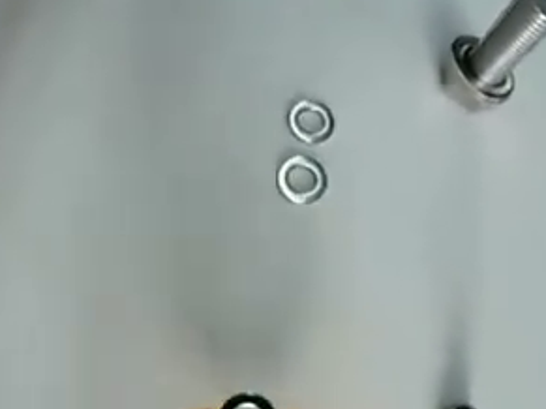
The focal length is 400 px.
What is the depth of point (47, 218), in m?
0.144
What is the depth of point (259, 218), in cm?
14.2
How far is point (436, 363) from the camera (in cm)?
13.0
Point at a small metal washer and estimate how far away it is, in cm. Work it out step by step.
Position in the image: (301, 197)
Edges: (283, 162), (319, 198)
Size in the image = sqrt((319 - 283)^2 + (198 - 162)^2) = 51 px
True size: about 1.9 cm
Depth = focal length * true size / size in the image = 400 * 1.9 / 51 = 14.9 cm
